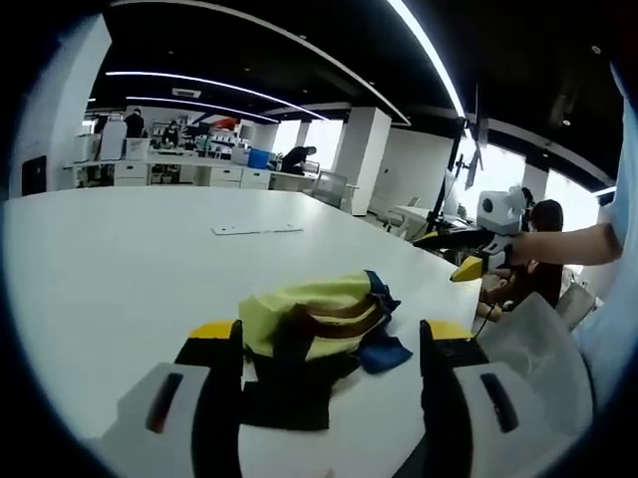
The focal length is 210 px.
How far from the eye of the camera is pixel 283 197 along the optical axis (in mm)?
1116

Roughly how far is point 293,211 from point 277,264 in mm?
477

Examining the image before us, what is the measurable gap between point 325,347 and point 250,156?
2.729 metres

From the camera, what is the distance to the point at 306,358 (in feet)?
0.627

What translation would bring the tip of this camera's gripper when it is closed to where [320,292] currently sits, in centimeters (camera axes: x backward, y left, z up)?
(-16.2, 0.9, -3.1)

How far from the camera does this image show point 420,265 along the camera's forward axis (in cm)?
65.7

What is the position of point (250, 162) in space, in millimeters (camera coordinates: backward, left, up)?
(-2488, 1014, 926)

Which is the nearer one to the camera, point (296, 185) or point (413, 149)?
point (296, 185)

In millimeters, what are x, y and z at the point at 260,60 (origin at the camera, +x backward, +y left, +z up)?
(-2637, 1216, 3102)

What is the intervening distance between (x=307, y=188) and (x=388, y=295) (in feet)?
10.076

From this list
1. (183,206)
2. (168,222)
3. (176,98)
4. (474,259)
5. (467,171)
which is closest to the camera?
(474,259)

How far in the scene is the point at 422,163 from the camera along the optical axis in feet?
14.548

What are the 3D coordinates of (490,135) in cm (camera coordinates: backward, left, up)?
(-314.8, -349.4, 211.9)

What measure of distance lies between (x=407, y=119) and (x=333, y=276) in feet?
16.479

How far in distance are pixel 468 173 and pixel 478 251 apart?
6.091 ft

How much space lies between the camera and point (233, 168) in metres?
2.184

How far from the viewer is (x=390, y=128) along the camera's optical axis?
4.784m

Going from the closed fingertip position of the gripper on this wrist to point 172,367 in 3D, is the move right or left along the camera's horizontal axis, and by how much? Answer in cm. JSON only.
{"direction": "left", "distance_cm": 5.9}

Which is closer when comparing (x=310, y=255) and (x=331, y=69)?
(x=310, y=255)

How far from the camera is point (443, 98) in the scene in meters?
2.702

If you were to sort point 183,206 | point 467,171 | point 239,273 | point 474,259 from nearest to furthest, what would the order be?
point 474,259 < point 239,273 < point 183,206 < point 467,171

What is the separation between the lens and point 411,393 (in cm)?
19.4

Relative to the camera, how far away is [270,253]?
1.587 ft

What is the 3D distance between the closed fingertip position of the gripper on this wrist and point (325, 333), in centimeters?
11.8

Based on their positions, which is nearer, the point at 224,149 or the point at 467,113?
the point at 467,113

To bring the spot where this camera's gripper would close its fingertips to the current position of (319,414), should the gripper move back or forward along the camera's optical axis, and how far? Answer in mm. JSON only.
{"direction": "forward", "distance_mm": 29}

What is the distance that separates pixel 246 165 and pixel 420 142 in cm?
398.5
